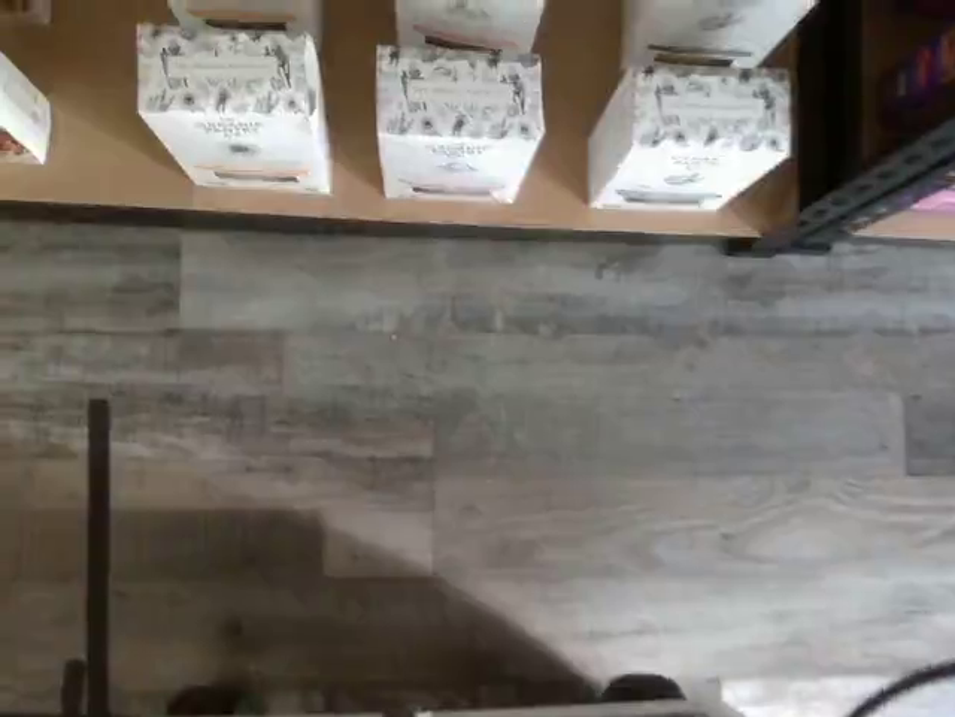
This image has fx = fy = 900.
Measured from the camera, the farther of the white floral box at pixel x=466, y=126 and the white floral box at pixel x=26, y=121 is the white floral box at pixel x=26, y=121.
